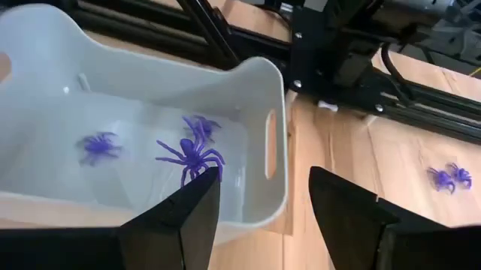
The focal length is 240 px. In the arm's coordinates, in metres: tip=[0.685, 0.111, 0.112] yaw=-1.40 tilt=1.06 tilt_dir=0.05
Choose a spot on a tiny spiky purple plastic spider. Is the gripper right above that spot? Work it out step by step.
Tiny spiky purple plastic spider: at (98, 145)
Going straight down, the gripper lands at: (229, 242)
Gap right in the image ≈ -0.118 m
Gap up in the image ≈ 0.069 m
Image right, in the arm's axes = (cos(yaw), sin(yaw)) = (cos(-1.40), sin(-1.40)) = (0.170, -0.985)
Image up, in the arm's axes = (-sin(yaw), cos(yaw)) = (0.985, 0.170)
Move = gap right × image right + gap up × image up = -0.118 × (0.170, -0.985) + 0.069 × (0.985, 0.170) = (0.048, 0.128) m
Goal = tip + move = (0.685, 0.111) + (0.048, 0.128) = (0.733, 0.239) m
Distance to move = √(0.048² + 0.128²) = 0.137 m
Lined up (within 0.02 m)? 0.137 ≥ 0.02, so no
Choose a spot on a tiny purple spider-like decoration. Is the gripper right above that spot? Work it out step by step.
Tiny purple spider-like decoration: at (194, 158)
Going straight down, the gripper lands at: (229, 242)
Gap right in the image ≈ -0.036 m
Gap up in the image ≈ 0.069 m
Image right, in the arm's axes = (cos(yaw), sin(yaw)) = (cos(-1.40), sin(-1.40)) = (0.170, -0.985)
Image up, in the arm's axes = (-sin(yaw), cos(yaw)) = (0.985, 0.170)
Move = gap right × image right + gap up × image up = -0.036 × (0.170, -0.985) + 0.069 × (0.985, 0.170) = (0.062, 0.047) m
Goal = tip + move = (0.685, 0.111) + (0.062, 0.047) = (0.747, 0.158) m
Distance to move = √(0.062² + 0.047²) = 0.078 m
Lined up (within 0.02 m)? 0.078 ≥ 0.02, so no
